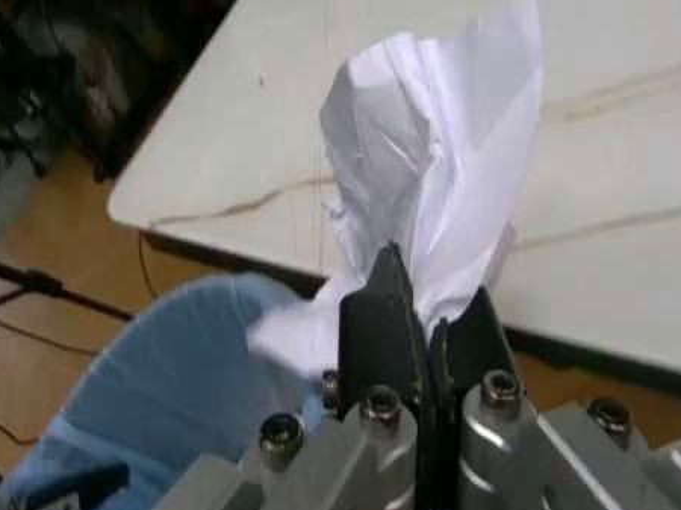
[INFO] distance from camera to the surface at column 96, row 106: 2150 mm
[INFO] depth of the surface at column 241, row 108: 444 mm
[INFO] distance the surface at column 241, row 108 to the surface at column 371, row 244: 323 mm
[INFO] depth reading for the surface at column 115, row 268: 1807 mm
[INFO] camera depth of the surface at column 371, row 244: 153 mm
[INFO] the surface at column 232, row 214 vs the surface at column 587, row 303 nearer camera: the surface at column 587, row 303
